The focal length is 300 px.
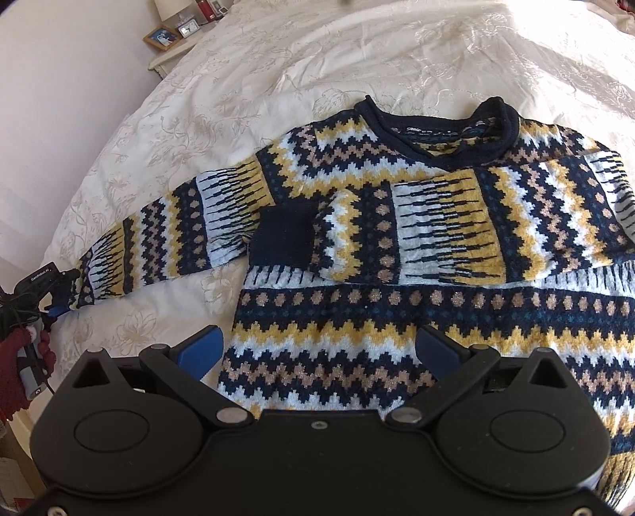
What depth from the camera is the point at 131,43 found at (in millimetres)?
996

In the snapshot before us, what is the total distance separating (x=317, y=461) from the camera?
45 mm

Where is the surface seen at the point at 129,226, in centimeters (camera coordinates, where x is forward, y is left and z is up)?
(35.4, 27.3, 5.3)

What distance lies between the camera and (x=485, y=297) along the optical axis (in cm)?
20.3

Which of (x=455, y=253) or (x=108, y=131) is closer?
(x=455, y=253)

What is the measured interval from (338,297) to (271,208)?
0.400 ft

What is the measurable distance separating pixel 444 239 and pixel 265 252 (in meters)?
0.16

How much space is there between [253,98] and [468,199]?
372mm

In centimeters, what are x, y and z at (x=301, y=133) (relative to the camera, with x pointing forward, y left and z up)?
(32.0, 2.3, 15.0)

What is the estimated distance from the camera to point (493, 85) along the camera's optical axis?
0.28 m

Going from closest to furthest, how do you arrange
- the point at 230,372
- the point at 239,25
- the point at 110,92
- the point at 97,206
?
the point at 230,372, the point at 97,206, the point at 239,25, the point at 110,92

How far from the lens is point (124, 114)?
1101 mm

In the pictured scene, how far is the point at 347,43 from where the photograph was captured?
0.42 metres

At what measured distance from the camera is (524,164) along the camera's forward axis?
0.23 meters

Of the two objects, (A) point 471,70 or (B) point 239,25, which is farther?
(B) point 239,25

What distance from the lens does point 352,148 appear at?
297mm

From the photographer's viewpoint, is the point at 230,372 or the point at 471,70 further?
the point at 471,70

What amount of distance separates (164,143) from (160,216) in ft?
0.66

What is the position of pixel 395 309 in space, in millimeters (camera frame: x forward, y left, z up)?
(224, -58, -35)

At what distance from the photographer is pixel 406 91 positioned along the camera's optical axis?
1.025 ft

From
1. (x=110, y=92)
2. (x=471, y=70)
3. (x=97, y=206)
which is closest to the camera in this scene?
(x=471, y=70)

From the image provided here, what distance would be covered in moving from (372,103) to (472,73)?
0.16 m

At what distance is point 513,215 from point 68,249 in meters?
0.64
